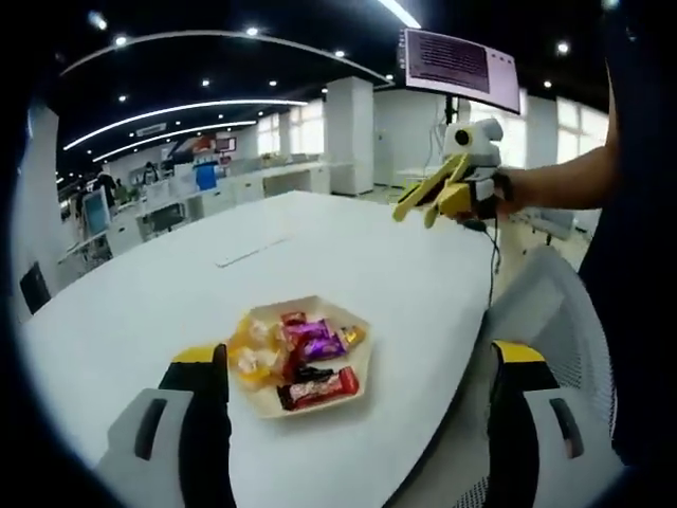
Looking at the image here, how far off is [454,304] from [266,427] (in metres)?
0.372

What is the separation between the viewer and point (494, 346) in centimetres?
9.3

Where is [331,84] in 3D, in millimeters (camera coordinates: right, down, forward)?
(-470, -3651, 3876)

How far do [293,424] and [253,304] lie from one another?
25.7 cm

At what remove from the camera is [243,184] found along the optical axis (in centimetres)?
232.8

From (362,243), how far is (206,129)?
700.5 cm

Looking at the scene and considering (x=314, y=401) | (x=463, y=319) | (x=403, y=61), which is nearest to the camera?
(x=314, y=401)

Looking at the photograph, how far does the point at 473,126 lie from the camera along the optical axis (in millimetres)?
234

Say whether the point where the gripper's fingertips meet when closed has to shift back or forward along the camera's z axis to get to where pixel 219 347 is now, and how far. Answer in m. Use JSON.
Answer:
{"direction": "back", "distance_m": 0.029}

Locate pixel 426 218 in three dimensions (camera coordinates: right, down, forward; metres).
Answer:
(0.070, -0.031, 0.203)

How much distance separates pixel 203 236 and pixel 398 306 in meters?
0.762

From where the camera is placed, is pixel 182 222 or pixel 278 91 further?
pixel 278 91

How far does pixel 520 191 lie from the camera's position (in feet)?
0.810

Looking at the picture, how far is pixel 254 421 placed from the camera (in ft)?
0.622

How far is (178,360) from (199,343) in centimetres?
30.3

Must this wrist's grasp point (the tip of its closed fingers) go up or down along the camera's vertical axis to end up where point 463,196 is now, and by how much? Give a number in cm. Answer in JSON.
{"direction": "up", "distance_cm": 10.7}

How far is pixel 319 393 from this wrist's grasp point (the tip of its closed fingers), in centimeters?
15.5

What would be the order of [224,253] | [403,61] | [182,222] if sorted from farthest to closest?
[182,222], [403,61], [224,253]

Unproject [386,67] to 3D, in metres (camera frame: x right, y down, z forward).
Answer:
(0.670, -3.686, 3.318)

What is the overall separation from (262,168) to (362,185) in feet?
6.843

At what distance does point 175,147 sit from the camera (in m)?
4.440

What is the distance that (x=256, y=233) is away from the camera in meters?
0.733

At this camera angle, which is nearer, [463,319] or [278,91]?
[463,319]

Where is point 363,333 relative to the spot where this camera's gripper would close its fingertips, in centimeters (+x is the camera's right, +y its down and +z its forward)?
(1.7, 6.9, 18.6)

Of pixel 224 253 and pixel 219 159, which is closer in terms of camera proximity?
pixel 224 253

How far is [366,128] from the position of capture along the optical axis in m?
4.233

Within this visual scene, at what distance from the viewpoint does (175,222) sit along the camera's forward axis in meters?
2.448
